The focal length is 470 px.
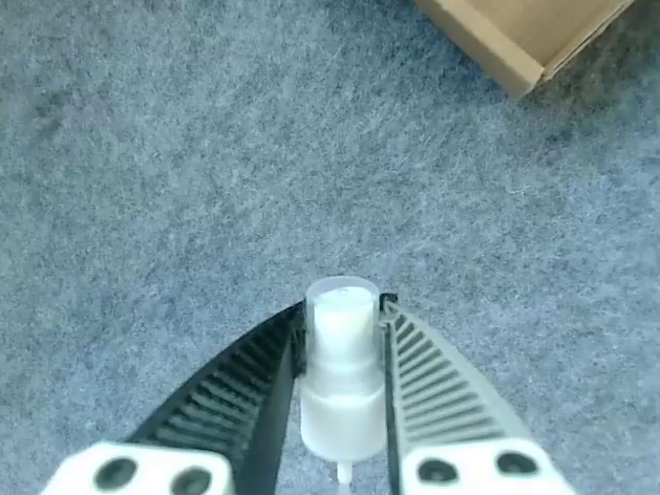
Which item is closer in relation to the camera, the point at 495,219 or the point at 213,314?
the point at 495,219

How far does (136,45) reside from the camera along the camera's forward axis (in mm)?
203

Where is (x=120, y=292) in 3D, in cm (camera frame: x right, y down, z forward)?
(-10.3, 2.2, 23.2)

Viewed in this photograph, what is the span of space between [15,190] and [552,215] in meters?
0.24

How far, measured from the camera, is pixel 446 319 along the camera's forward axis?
0.647 ft

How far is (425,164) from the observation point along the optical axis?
18.5 centimetres

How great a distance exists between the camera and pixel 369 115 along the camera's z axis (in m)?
0.19

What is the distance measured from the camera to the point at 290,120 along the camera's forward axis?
19.4 centimetres

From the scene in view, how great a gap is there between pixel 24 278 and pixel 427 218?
205 millimetres

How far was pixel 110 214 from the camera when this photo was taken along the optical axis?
22.4 cm

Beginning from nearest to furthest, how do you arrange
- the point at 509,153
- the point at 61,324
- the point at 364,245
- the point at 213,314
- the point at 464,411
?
the point at 464,411 → the point at 509,153 → the point at 364,245 → the point at 213,314 → the point at 61,324

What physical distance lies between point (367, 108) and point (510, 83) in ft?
0.18

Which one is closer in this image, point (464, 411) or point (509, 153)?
point (464, 411)

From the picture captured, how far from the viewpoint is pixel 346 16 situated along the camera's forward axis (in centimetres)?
18.1

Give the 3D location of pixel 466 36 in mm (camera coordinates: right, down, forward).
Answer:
(41, -63, 143)

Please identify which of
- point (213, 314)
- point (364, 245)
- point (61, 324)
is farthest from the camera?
point (61, 324)

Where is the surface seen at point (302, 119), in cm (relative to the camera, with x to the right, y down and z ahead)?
(-1.1, -5.2, 19.3)

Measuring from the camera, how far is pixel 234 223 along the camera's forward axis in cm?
21.0

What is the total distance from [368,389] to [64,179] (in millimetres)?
183

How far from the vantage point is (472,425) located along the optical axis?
8.3 centimetres

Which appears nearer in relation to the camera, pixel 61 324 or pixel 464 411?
pixel 464 411

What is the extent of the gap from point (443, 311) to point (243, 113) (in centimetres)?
11.7

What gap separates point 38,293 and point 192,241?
0.09 meters
